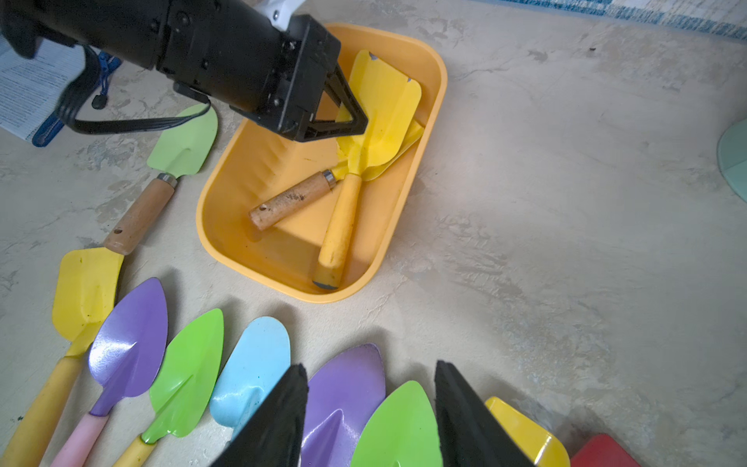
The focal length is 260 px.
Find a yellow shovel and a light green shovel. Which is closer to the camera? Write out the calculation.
Yellow shovel: at (387, 94), depth ≈ 25.6 cm
Light green shovel: at (185, 143), depth ≈ 32.8 cm
Depths: 25.6 < 32.8
Answer: yellow shovel
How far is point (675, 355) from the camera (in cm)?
21.7
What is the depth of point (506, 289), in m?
0.245
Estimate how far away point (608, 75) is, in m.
0.307
